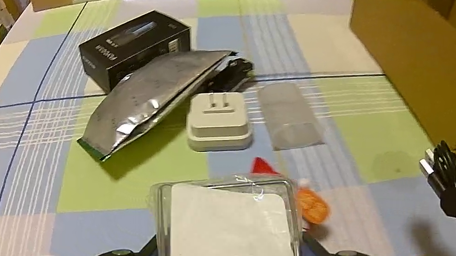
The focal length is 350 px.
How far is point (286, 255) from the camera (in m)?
0.132
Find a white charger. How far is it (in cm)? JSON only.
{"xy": [218, 125], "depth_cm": 33.2}
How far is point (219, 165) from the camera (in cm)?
33.4
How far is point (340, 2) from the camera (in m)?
0.592
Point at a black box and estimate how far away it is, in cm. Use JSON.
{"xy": [125, 47], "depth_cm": 39.1}
